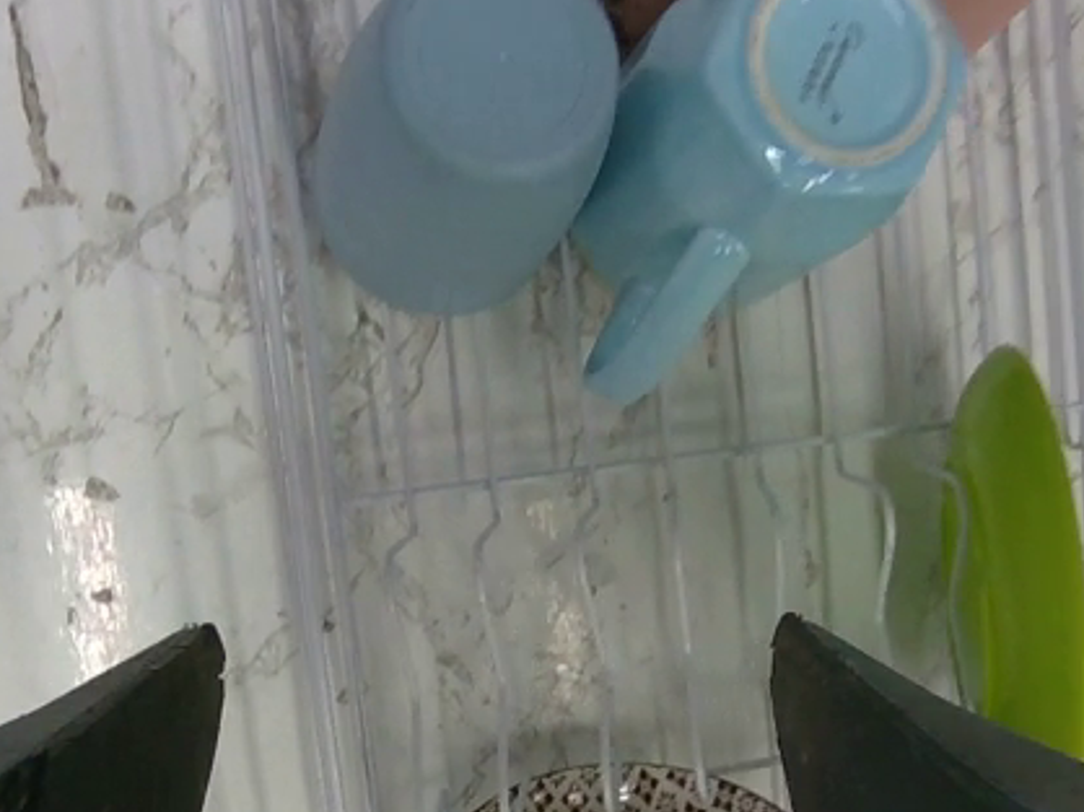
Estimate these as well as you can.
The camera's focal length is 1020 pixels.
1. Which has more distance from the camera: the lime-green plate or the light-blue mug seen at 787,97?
lime-green plate
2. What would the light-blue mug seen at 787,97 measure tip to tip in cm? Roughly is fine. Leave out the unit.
11
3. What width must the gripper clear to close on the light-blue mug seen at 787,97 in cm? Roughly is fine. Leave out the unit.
7
